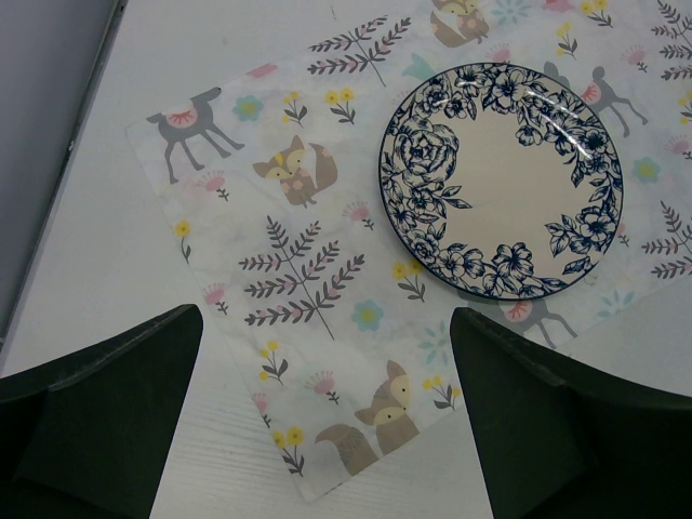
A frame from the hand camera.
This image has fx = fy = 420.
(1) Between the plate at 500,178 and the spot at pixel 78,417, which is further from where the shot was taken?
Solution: the plate at 500,178
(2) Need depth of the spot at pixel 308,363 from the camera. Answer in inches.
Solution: 13.5in
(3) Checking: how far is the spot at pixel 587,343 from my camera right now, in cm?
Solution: 36.1cm
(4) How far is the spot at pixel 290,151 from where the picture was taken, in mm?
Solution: 375mm
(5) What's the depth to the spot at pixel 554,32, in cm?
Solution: 41.0cm
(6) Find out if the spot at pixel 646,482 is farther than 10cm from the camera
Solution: no
